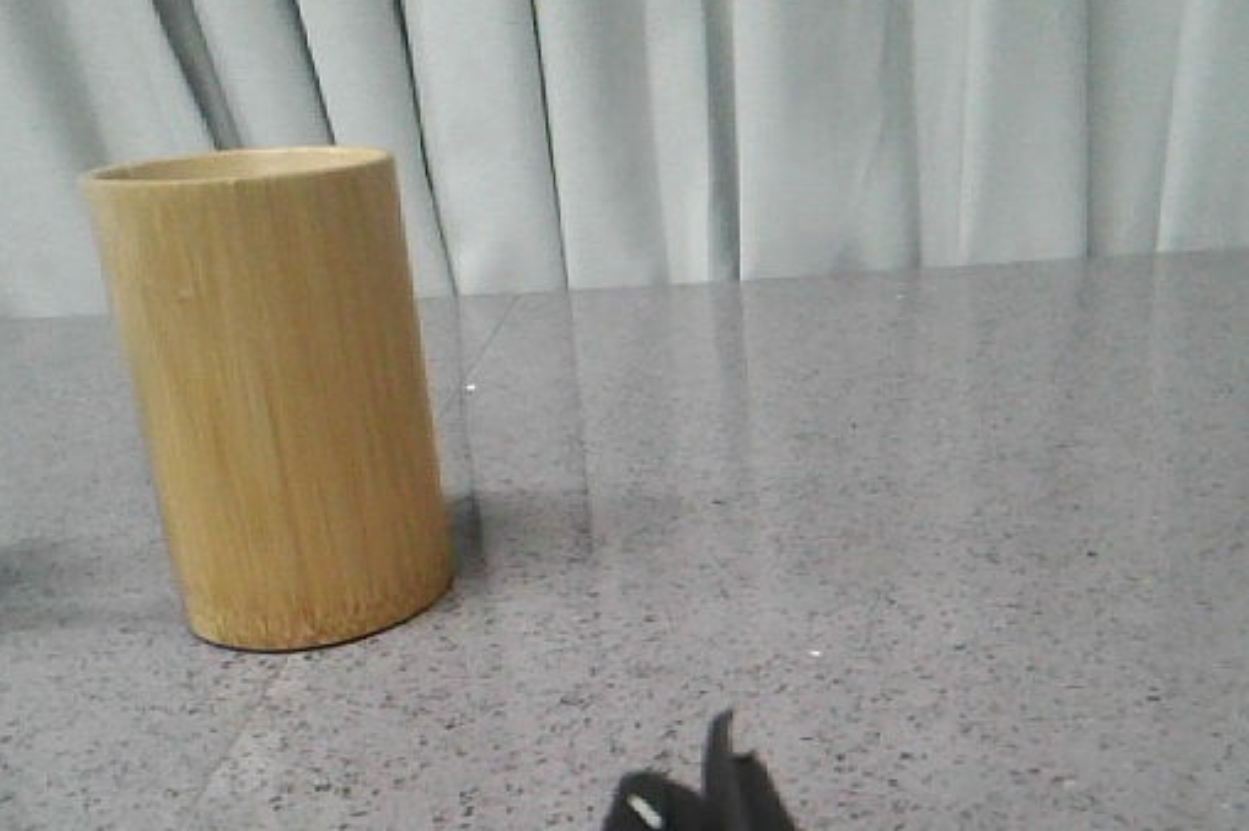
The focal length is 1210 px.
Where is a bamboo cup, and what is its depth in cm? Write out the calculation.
Location: (252, 261)
Edge pixels: (142, 417), (424, 374)
Size in the image = √((424 - 142)² + (417 - 374)²) = 285 px
Physical size ≈ 7.6 cm
Distance from the camera = focal length × physical size / size in the image = 1210 × 7.6 / 285 = 32.3 cm
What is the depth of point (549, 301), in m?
0.733
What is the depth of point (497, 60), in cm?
70.5
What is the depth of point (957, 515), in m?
0.405
